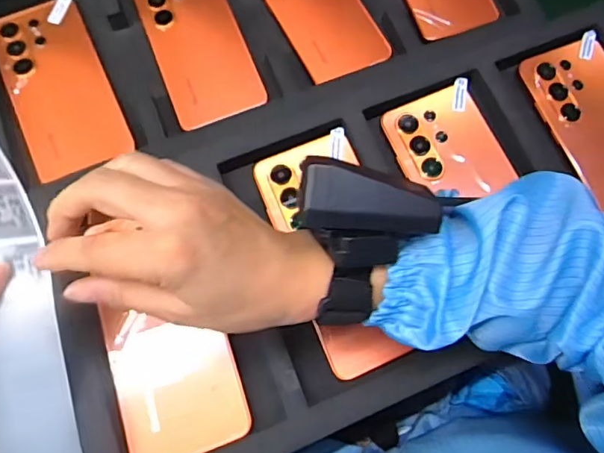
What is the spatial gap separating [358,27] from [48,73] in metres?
0.272

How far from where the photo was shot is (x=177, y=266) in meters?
0.233

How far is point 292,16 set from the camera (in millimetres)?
456

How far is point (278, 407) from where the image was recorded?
344mm

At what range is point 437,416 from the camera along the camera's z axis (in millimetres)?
474

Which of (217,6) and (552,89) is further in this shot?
(217,6)

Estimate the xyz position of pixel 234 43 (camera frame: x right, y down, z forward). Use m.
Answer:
(-0.059, -0.164, 0.454)

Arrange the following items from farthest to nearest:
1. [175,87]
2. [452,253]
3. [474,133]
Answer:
[175,87]
[474,133]
[452,253]

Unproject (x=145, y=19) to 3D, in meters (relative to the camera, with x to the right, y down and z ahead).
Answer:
(-0.139, -0.188, 0.463)

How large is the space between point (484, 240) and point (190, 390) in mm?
220

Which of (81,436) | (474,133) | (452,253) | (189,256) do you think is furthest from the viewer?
(474,133)

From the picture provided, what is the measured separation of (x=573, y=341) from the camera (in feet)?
0.790

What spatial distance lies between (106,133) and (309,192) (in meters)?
0.265

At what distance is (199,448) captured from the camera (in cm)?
34.7

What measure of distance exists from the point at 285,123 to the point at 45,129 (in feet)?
0.661

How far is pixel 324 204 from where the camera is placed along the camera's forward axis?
237 mm

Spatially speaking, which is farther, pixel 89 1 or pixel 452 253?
pixel 89 1

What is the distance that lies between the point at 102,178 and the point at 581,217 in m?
0.235

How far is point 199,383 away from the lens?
355mm

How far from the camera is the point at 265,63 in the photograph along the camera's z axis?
1.461 ft

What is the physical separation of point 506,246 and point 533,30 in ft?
0.824

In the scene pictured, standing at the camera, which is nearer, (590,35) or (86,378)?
(86,378)

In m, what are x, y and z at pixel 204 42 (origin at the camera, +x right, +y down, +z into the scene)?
(-0.085, -0.165, 0.457)
